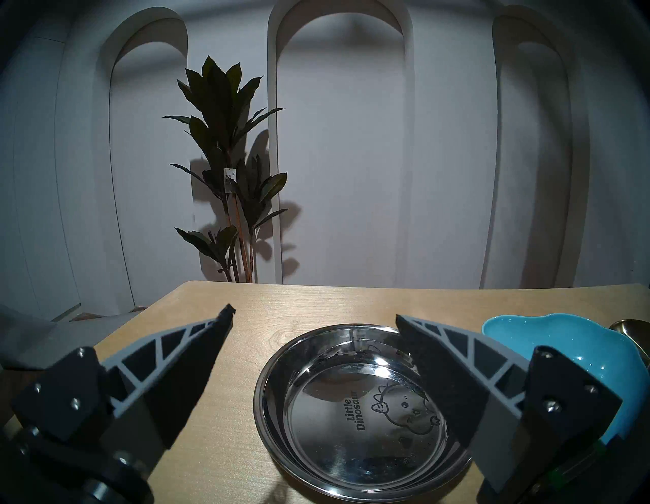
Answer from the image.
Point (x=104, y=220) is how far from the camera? 160 cm
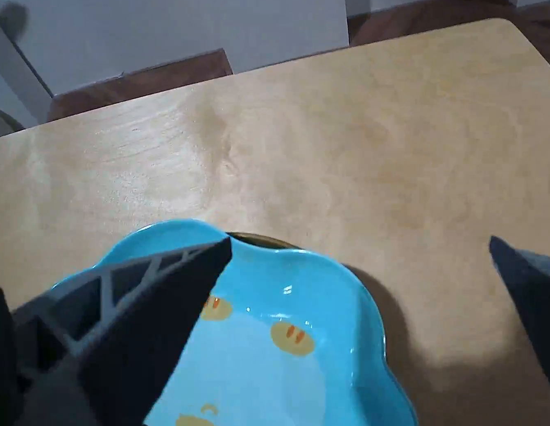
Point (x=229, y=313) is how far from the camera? 29 cm
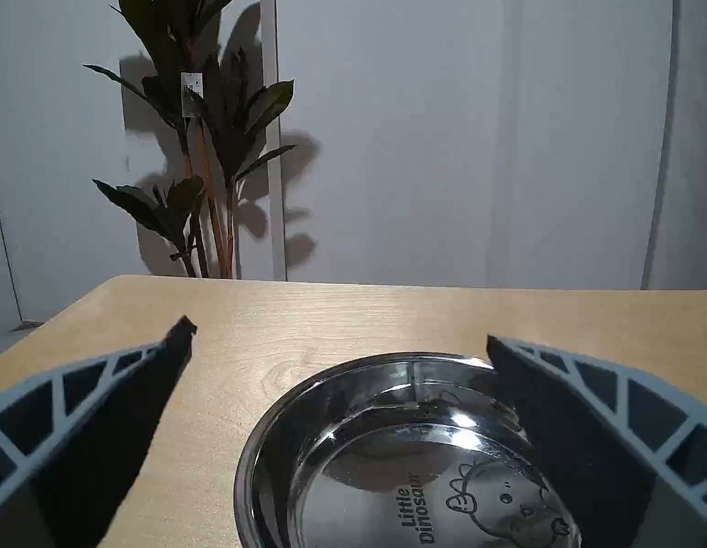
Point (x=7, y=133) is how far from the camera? 163 cm
